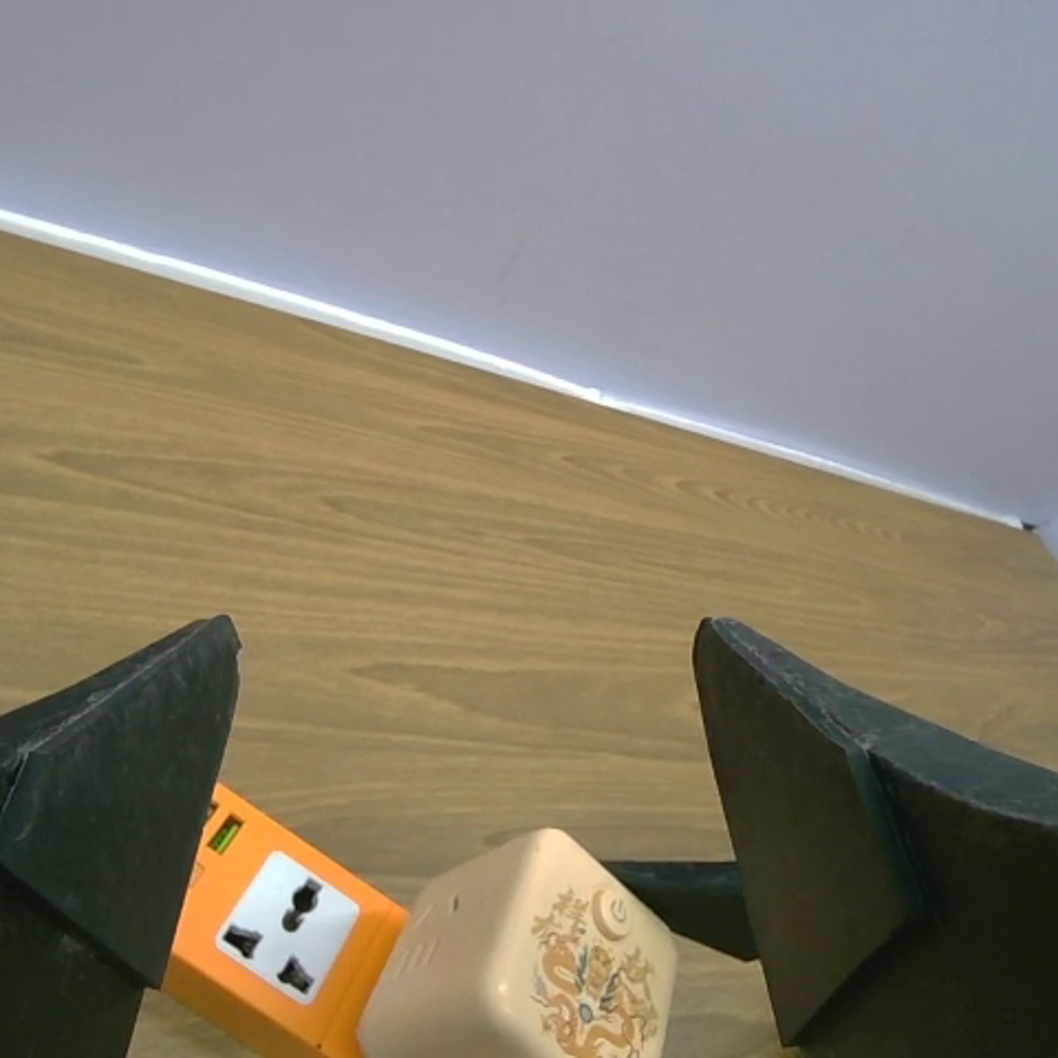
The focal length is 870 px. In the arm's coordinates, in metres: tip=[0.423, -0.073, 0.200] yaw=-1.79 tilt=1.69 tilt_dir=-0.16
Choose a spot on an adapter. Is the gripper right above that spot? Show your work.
Adapter: at (285, 937)
Where the gripper would land: (230, 952)
Offset right in the picture ≈ 0.015 m
Offset up in the picture ≈ 0.006 m
Picture right, in the arm's axes = (cos(yaw), sin(yaw)) = (cos(-1.79), sin(-1.79)) = (-0.217, -0.976)
Picture up, in the arm's axes = (-sin(yaw), cos(yaw)) = (0.976, -0.217)
Move = offset right × picture right + offset up × picture up = 0.015 × (-0.217, -0.976) + 0.006 × (0.976, -0.217) = (0.003, -0.016) m
New position = tip + move = (0.423, -0.073) + (0.003, -0.016) = (0.426, -0.089) m
Length of the move = √(0.003² + (-0.016)²) = 0.016 m
Lined up (within 0.02 m)? 0.016 < 0.02, so yes
